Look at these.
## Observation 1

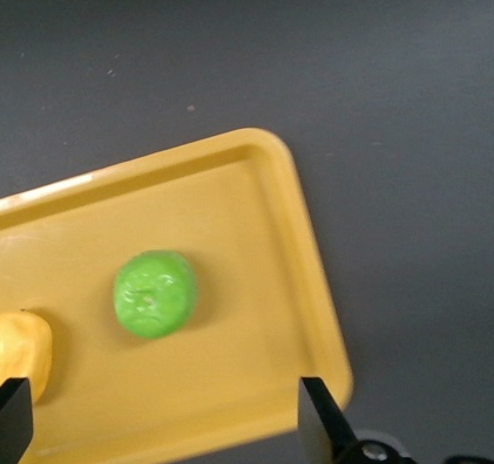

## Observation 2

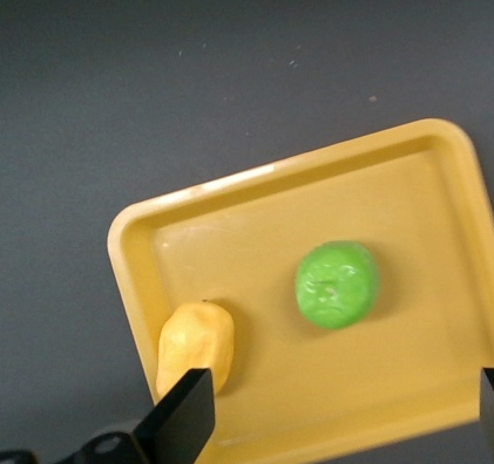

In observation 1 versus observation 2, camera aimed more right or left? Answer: right
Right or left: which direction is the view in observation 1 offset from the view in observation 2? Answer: right
